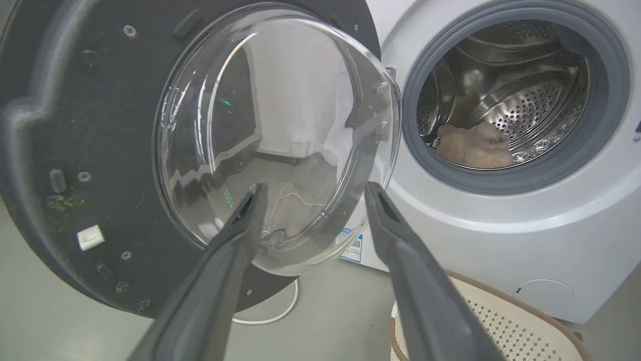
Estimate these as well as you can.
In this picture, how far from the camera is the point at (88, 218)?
Its depth is about 17.6 cm.
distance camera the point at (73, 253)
Looks like 17.2 cm.
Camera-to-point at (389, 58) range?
I'd estimate 45.0 cm.
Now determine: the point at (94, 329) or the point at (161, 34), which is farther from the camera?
the point at (94, 329)
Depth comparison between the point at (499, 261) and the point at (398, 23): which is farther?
The point at (499, 261), by depth.
